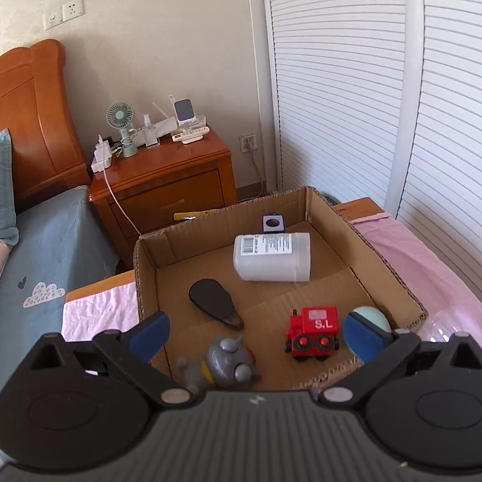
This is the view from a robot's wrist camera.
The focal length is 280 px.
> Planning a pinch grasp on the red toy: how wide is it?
About 50 millimetres.
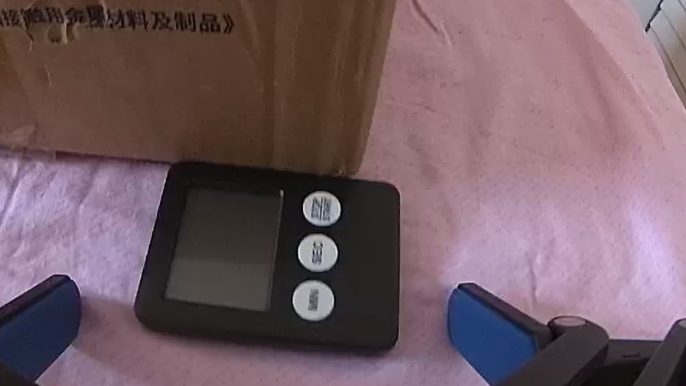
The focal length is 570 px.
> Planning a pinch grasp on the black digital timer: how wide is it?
About 68 millimetres.
